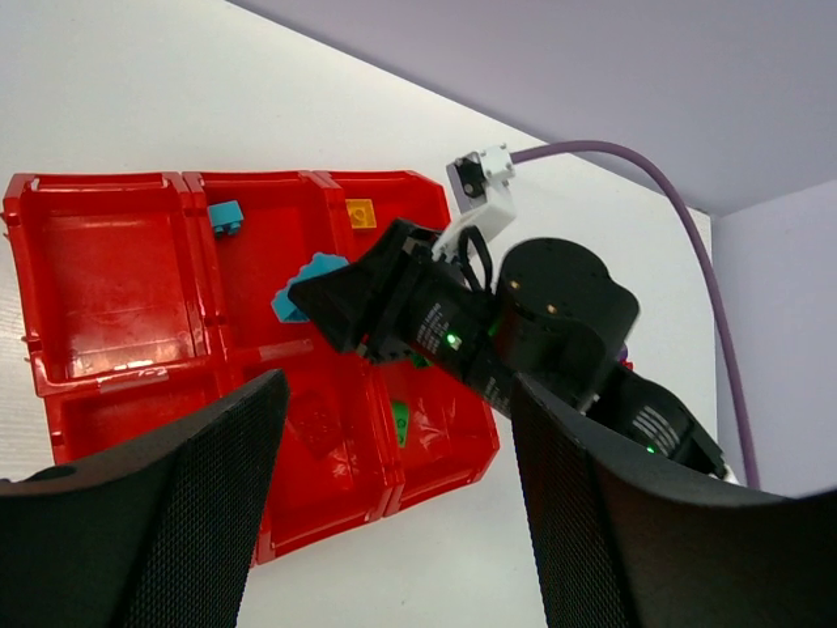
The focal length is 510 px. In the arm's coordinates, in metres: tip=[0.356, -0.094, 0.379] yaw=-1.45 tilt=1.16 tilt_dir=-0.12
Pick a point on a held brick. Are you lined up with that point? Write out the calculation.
Held brick: at (285, 308)
Spot straight below the gripper: (218, 410)
Offset right in the picture ~ 0.028 m
Offset up in the picture ~ 0.076 m
Picture right, in the arm's axes = (cos(yaw), sin(yaw)) = (cos(-1.45), sin(-1.45)) = (0.121, -0.993)
Picture up, in the arm's axes = (-sin(yaw), cos(yaw)) = (0.993, 0.121)
Move = offset right * picture right + offset up * picture up = 0.028 * (0.121, -0.993) + 0.076 * (0.993, 0.121) = (0.079, -0.019) m
Goal = tip + move = (0.356, -0.094) + (0.079, -0.019) = (0.435, -0.113) m
Distance to move = sqrt(0.079**2 + (-0.019)**2) = 0.081 m
Lined up (within 0.02 m)? 0.081 >= 0.02, so no
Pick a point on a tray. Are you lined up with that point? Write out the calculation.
Tray: at (92, 186)
Spot straight below the gripper: (218, 410)
Offset right in the picture ~ -0.118 m
Offset up in the picture ~ 0.170 m
Picture right, in the arm's axes = (cos(yaw), sin(yaw)) = (cos(-1.45), sin(-1.45)) = (0.121, -0.993)
Picture up, in the arm's axes = (-sin(yaw), cos(yaw)) = (0.993, 0.121)
Move = offset right * picture right + offset up * picture up = -0.118 * (0.121, -0.993) + 0.170 * (0.993, 0.121) = (0.155, 0.138) m
Goal = tip + move = (0.356, -0.094) + (0.155, 0.138) = (0.511, 0.044) m
Distance to move = sqrt(0.155**2 + 0.138**2) = 0.208 m
Lined up (within 0.02 m)? 0.208 >= 0.02, so no
